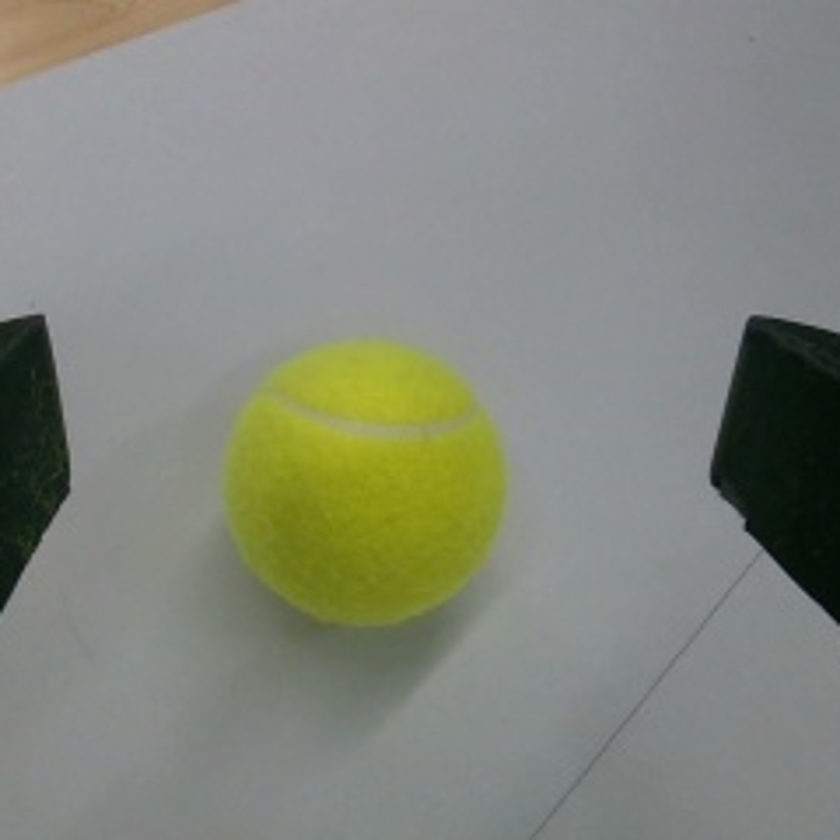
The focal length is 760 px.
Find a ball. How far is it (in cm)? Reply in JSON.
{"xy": [365, 481], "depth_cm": 15.1}
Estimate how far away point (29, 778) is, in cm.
16.7
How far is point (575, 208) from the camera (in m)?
0.294
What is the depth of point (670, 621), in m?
0.210
